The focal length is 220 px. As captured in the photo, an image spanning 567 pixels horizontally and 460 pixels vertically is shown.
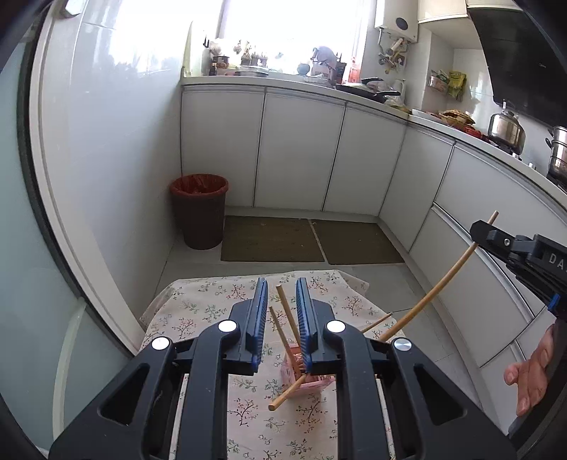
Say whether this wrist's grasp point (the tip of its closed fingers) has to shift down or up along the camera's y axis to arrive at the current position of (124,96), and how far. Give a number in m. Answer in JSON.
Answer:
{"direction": "up", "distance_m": 0.392}

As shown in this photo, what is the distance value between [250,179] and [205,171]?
243 millimetres

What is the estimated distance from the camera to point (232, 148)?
1001 mm

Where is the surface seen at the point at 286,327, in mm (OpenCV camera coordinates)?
(7, 208, 446)

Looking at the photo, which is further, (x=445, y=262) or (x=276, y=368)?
(x=445, y=262)

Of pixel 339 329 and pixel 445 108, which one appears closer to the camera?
pixel 339 329

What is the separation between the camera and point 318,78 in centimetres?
118.3

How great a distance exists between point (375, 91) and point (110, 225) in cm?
139.4

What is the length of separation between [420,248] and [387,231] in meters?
0.359

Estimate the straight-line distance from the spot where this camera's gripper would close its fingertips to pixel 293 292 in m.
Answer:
0.405

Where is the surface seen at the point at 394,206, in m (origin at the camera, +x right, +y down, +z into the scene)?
(0.661, -0.149, 1.181)

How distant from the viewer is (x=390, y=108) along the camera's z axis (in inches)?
36.62

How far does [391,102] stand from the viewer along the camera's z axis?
1146 mm

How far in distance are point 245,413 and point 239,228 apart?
3.190 ft

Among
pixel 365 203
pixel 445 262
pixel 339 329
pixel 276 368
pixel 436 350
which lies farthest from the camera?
pixel 365 203

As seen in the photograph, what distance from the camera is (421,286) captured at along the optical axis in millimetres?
960

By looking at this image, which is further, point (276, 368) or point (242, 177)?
point (242, 177)

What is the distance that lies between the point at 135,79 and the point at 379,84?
5.043 ft

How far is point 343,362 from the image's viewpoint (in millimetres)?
63

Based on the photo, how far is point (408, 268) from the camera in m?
1.082

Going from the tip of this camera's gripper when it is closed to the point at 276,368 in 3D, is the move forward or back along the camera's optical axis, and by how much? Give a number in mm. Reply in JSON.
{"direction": "forward", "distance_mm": 236}

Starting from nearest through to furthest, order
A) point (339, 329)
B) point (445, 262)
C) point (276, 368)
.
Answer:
point (339, 329), point (276, 368), point (445, 262)

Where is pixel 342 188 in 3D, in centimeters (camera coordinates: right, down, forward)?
(33.6, -25.2, 121.0)

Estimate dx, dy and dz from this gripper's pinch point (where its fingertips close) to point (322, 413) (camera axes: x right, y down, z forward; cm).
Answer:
(7.1, 29.6, 16.0)

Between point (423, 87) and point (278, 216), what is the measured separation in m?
1.412

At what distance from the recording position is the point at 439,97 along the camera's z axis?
1.053m

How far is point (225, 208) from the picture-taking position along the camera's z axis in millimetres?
1208
